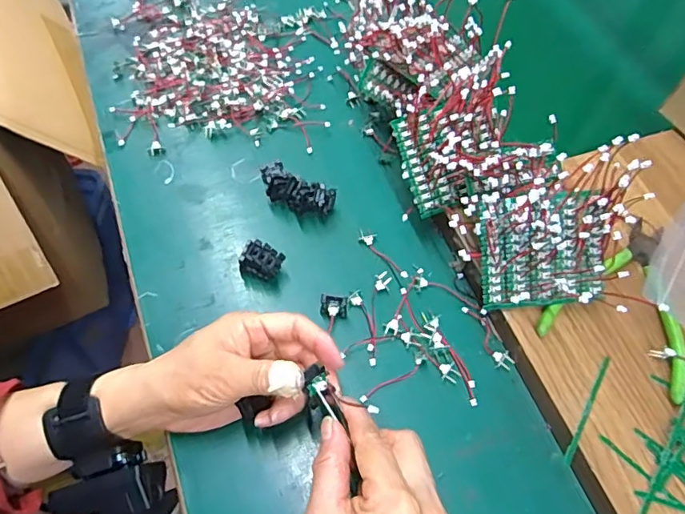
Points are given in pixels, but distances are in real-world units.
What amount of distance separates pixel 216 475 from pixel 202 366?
0.086 m

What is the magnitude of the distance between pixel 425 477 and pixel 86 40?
0.557 metres

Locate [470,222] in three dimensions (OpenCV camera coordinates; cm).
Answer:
(9.2, -2.5, 37.1)

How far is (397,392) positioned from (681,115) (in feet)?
1.223

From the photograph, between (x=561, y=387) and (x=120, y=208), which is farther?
(x=120, y=208)

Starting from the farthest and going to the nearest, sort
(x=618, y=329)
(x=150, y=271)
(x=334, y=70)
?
(x=334, y=70) → (x=150, y=271) → (x=618, y=329)

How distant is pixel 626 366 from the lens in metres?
0.372

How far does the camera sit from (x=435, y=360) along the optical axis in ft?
1.280

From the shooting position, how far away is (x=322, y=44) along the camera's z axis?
56.6cm

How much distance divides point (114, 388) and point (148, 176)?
8.43 inches

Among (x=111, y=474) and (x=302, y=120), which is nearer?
(x=111, y=474)

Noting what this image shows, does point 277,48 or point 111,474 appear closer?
point 111,474

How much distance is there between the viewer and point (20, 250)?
1.677 ft

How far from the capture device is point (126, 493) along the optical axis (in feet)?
1.086

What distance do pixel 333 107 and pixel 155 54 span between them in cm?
19.7

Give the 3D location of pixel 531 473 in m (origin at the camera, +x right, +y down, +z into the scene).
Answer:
(0.132, 0.151, 0.359)

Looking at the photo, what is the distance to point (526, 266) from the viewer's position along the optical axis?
14.80 inches

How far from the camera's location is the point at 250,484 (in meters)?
0.347

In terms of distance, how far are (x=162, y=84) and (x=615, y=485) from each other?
0.516 metres

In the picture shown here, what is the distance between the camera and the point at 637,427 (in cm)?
34.9

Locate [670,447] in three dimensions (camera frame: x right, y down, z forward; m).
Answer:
(0.218, 0.126, 0.341)

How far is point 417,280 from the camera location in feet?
1.392

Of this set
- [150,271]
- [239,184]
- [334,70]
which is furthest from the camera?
[334,70]
